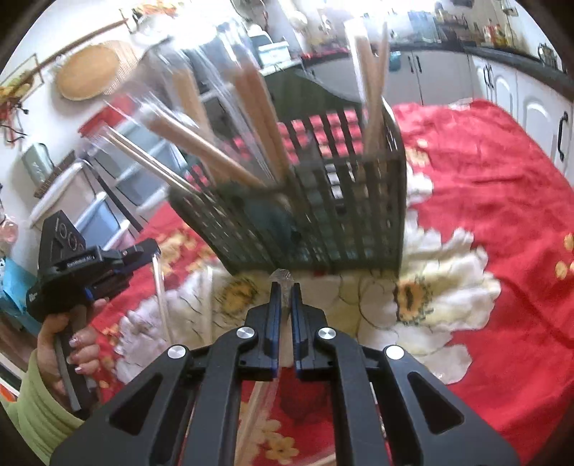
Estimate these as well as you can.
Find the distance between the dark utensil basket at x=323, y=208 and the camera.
Around 139 millimetres.
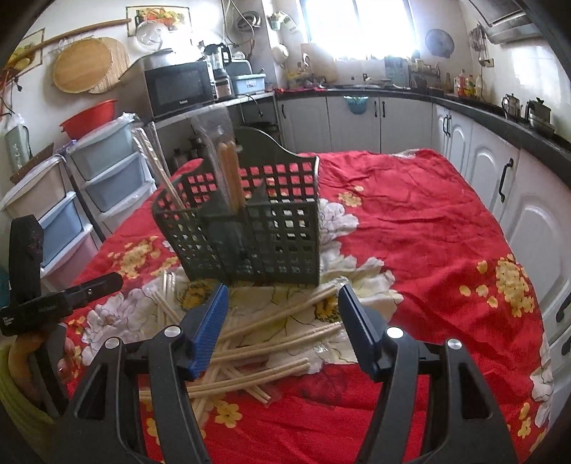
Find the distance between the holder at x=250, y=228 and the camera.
Around 202 millimetres.
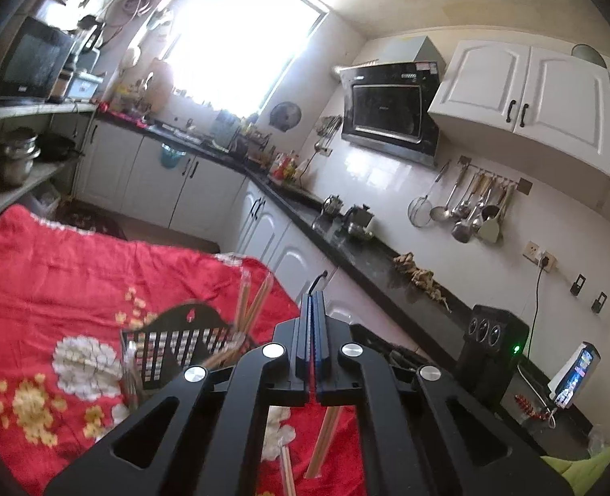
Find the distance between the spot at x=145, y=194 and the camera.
Around 1469 millimetres.
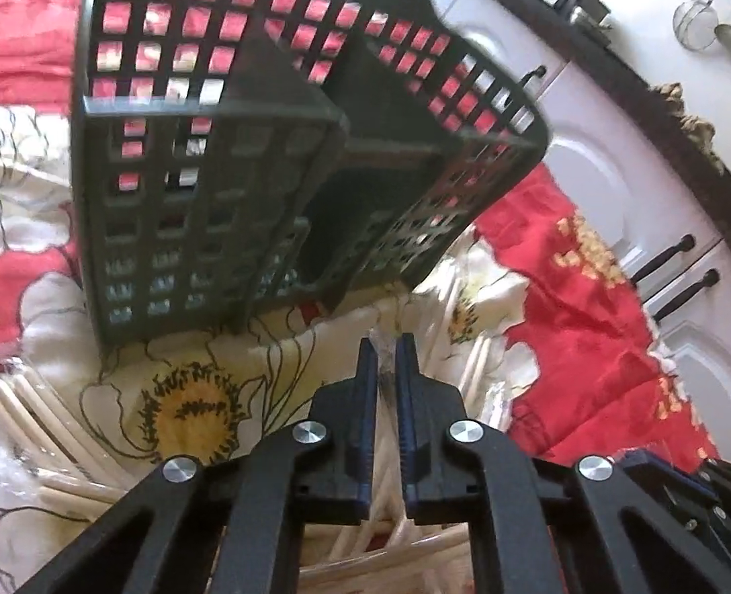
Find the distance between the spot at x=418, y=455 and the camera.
Around 76 millimetres.
